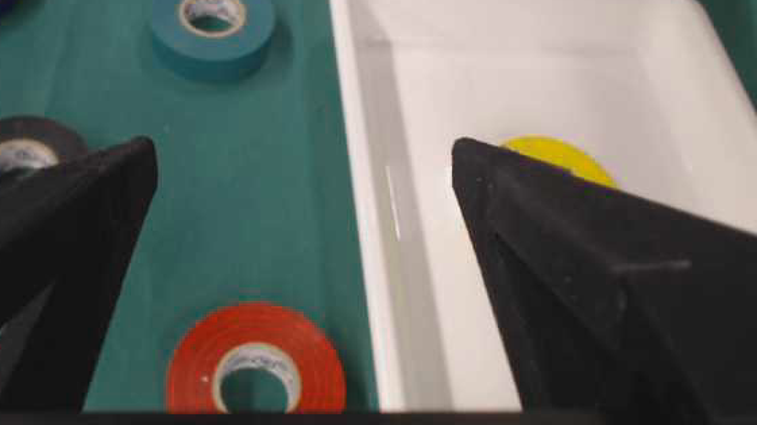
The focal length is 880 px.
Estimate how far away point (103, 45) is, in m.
0.474
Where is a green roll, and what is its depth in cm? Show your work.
Pixel: (212, 24)
Edge pixels: (151, 26), (274, 26)
Size in the image = 274 - 151 = 123 px
Real size ≈ 6.6 cm
Distance = focal length × real size / size in the image = 880 × 6.6 / 123 = 47.2 cm
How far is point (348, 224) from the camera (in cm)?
42.9
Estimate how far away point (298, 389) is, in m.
0.358
